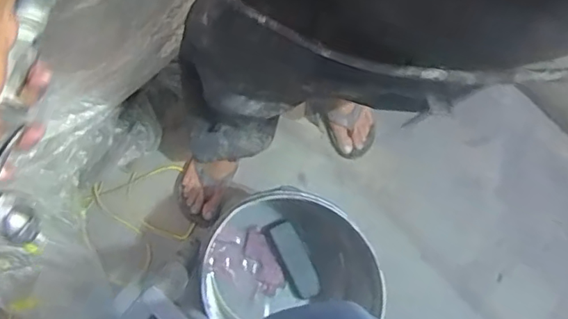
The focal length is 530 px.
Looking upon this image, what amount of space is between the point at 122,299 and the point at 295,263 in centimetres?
37.0

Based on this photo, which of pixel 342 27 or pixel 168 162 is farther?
pixel 168 162

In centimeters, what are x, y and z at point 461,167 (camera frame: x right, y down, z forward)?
(40.1, 0.9, 138.2)

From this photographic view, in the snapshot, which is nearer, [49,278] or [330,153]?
[49,278]

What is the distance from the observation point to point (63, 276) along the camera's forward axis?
1063 mm

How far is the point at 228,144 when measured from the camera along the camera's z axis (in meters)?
1.084

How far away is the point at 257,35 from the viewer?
607mm

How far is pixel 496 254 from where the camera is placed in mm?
1379

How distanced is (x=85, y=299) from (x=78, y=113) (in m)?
0.402

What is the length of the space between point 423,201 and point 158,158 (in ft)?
2.058

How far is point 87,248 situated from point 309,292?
0.467 m

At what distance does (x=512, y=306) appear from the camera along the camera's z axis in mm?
1371

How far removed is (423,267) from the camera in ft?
4.381

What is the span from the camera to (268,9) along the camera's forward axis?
55.8 cm

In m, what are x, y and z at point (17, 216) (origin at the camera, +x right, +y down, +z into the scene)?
(-0.213, 0.047, 0.397)

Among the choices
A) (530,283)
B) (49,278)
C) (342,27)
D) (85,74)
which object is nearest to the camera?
(342,27)

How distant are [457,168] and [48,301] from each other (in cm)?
97.3

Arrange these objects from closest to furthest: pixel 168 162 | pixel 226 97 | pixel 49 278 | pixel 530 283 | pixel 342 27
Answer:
pixel 342 27, pixel 226 97, pixel 49 278, pixel 168 162, pixel 530 283

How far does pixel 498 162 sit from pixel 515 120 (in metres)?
0.112

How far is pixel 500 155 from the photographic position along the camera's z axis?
1.402 metres

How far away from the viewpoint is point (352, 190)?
4.286ft

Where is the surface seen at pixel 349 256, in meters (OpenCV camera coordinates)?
(0.115, 0.185, 1.124)
